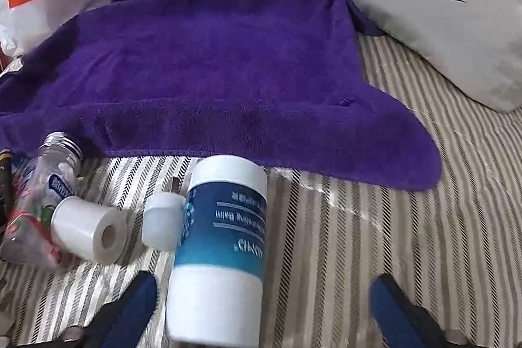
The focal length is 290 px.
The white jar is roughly 3.3 cm across.
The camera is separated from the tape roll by 11.2 cm.
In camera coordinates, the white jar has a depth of 9.6 cm.
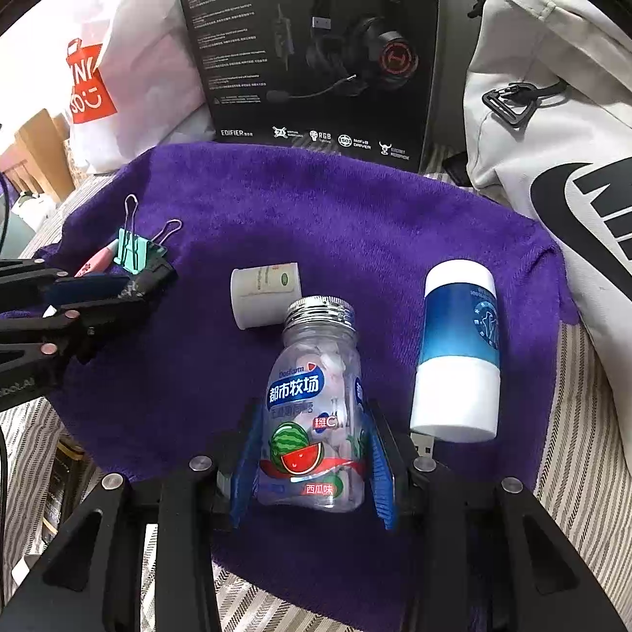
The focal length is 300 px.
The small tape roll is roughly 3.1 cm across.
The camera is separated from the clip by 17.0 cm.
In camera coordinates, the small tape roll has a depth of 12.8 cm.
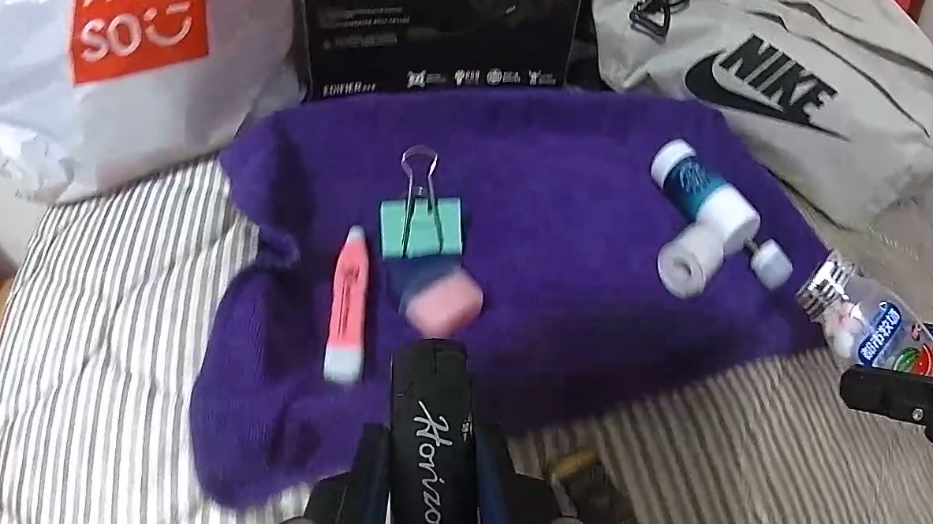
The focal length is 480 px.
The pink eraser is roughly 2.5 cm across.
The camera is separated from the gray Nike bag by 25.6 cm.
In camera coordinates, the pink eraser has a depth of 21.2 cm.
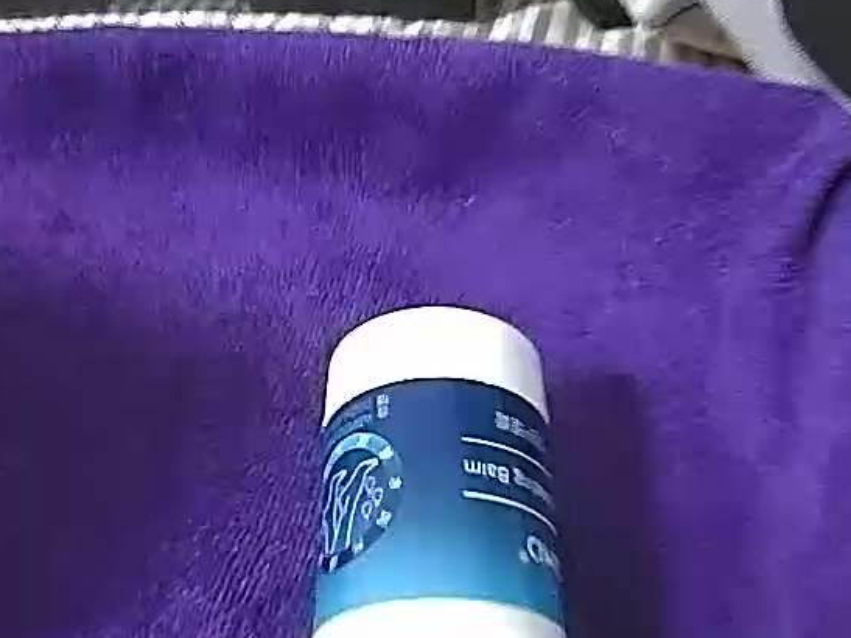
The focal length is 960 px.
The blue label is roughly 3.3 cm across.
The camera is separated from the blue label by 12.2 cm.
